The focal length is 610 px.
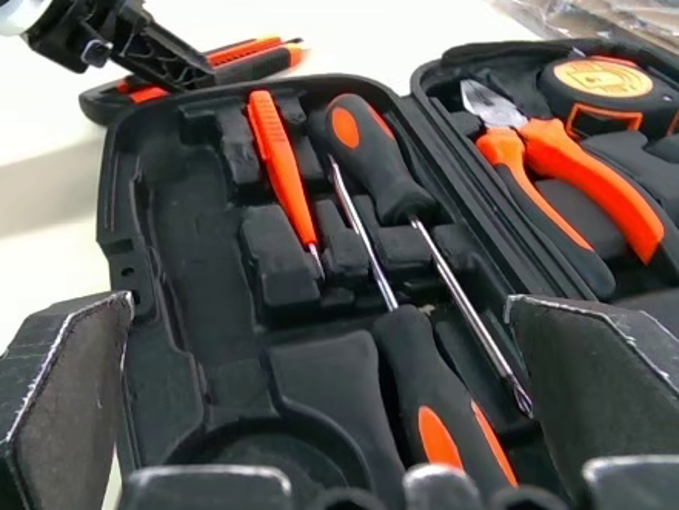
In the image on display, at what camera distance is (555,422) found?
0.090 m

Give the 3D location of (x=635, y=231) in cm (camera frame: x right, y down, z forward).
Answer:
(11.3, -0.8, 24.5)

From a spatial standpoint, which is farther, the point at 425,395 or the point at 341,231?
the point at 341,231

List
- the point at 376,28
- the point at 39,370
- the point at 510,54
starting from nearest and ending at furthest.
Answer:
the point at 39,370 < the point at 510,54 < the point at 376,28

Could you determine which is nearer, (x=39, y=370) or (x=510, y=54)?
(x=39, y=370)

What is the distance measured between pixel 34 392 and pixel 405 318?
0.155 m

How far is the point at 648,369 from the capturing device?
0.069m

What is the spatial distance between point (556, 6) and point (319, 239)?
0.901 ft

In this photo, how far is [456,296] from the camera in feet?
0.720

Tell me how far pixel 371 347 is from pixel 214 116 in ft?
0.520

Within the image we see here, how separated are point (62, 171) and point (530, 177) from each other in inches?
8.91

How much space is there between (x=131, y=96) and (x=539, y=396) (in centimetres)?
28.6

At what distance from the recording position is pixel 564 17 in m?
0.410

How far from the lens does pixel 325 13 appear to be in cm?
44.9

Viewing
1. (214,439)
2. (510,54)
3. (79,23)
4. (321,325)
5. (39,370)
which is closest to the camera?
(39,370)

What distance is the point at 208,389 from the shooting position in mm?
188

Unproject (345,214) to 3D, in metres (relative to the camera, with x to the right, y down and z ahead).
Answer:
(0.002, -0.016, 0.257)

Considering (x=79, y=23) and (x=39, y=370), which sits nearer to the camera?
(x=39, y=370)

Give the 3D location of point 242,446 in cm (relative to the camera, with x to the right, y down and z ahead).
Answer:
(-2.9, 5.6, 17.4)

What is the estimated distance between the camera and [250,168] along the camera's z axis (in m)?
0.271

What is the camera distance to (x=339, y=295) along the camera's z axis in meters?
0.224

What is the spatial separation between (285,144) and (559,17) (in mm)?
239

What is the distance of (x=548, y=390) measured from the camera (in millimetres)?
92
